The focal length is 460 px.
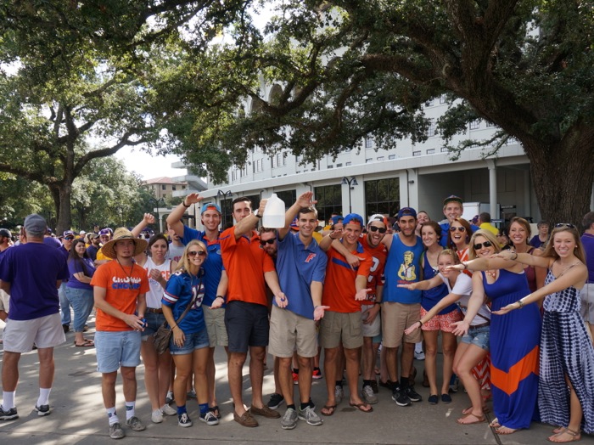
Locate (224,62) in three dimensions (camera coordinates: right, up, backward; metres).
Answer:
(-1.79, 3.95, -11.48)

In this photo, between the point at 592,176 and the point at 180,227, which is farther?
the point at 592,176

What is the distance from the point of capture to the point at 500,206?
30641mm

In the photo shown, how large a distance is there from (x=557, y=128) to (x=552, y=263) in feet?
23.5

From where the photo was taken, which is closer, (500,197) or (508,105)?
(508,105)

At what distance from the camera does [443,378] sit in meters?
5.04

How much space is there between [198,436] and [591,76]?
10.4 metres

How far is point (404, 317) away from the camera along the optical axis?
16.3 ft

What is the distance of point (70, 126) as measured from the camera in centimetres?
2089

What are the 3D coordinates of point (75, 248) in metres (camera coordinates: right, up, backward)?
(-3.51, -0.41, -7.36)

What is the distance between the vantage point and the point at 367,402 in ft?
15.8

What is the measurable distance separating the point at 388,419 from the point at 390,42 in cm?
911

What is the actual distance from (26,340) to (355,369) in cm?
332

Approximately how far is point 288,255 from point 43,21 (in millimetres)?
6146

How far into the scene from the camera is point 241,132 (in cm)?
1288

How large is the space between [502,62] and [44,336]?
11.3 m

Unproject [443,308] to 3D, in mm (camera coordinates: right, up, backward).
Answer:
(1500, -883, -4766)

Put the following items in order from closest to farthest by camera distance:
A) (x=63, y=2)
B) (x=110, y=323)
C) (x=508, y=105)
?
(x=110, y=323), (x=63, y=2), (x=508, y=105)

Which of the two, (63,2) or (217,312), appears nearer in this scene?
(217,312)

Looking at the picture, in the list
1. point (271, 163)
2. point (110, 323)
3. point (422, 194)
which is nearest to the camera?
point (110, 323)

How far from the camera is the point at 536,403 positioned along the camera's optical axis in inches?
164

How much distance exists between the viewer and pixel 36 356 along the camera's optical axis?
276 inches

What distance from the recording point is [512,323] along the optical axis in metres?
4.10
